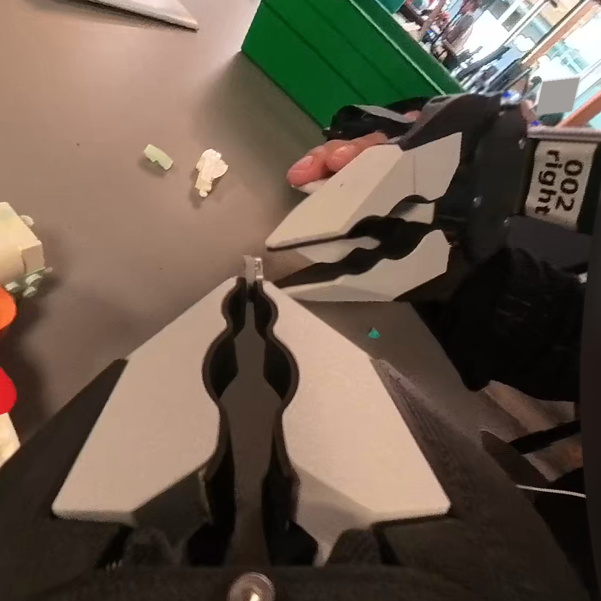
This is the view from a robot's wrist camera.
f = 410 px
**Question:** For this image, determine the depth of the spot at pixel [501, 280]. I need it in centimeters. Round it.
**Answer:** 33

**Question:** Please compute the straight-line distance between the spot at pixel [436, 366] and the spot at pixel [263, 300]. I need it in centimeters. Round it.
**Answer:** 23

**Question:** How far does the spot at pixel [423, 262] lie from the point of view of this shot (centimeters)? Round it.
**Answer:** 20

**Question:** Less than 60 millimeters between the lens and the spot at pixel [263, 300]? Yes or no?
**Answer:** no

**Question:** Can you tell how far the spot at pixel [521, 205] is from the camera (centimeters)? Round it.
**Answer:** 24

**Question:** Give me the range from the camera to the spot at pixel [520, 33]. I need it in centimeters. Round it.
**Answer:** 504

